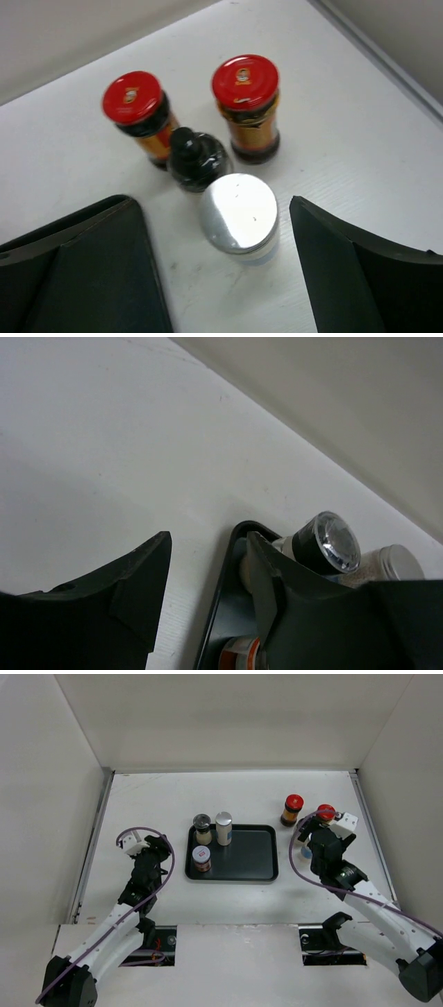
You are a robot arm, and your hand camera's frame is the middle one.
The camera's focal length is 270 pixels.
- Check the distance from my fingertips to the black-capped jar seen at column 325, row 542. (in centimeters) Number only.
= 14.3
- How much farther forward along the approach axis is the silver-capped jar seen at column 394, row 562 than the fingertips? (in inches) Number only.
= 1.6
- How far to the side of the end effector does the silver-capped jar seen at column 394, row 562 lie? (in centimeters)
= right 17.8
